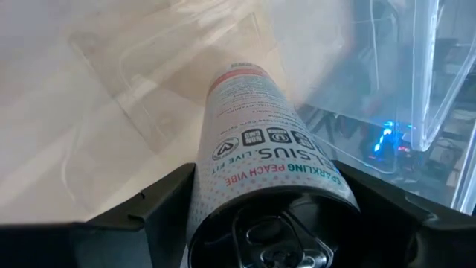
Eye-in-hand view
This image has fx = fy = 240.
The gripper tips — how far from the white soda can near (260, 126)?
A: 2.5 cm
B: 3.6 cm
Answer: A
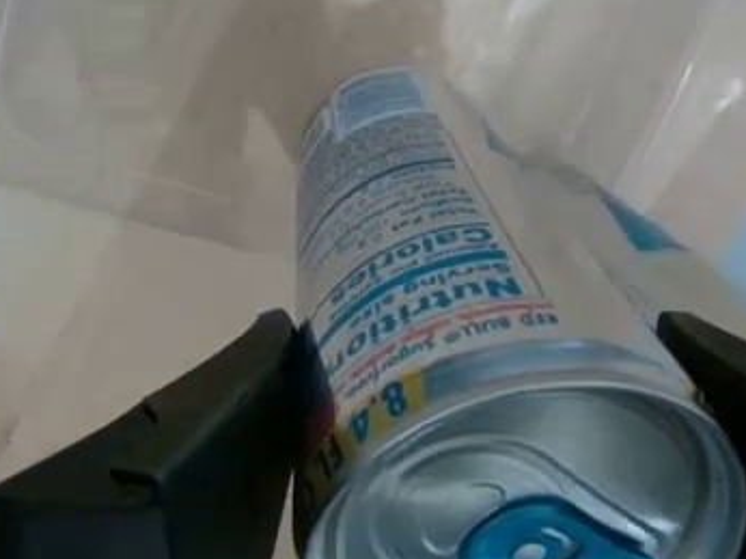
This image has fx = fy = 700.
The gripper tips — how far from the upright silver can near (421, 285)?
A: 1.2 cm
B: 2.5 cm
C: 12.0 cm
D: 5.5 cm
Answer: B
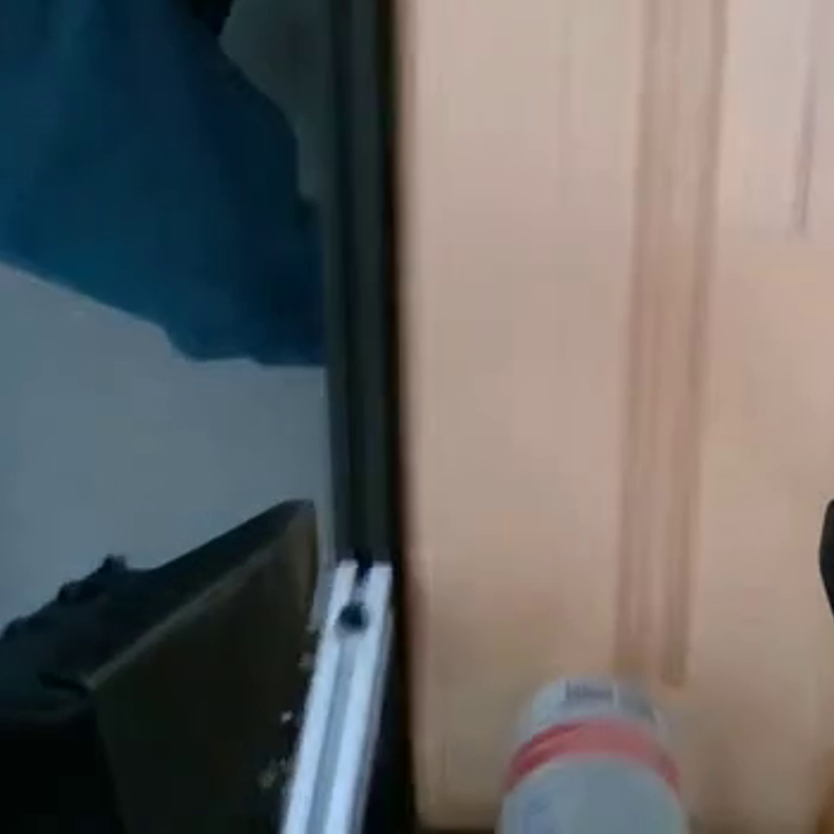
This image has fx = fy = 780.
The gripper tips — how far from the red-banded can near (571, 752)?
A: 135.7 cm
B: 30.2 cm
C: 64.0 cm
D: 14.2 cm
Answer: D
